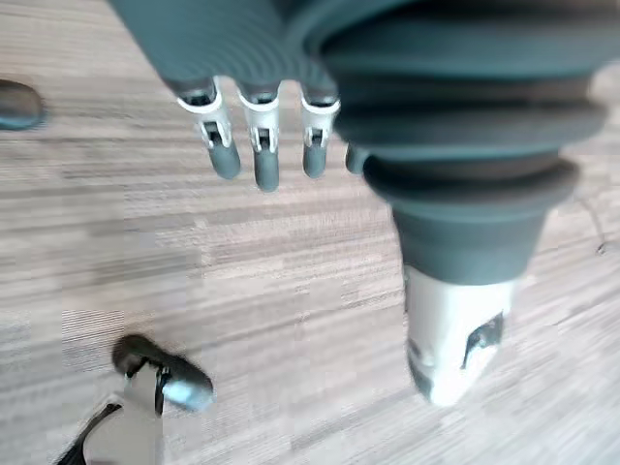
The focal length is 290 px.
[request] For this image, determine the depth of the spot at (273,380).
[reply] 24.6 in
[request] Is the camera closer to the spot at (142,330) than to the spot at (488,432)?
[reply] yes
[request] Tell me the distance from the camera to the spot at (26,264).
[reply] 17.6 in
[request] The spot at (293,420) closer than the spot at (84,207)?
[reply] no
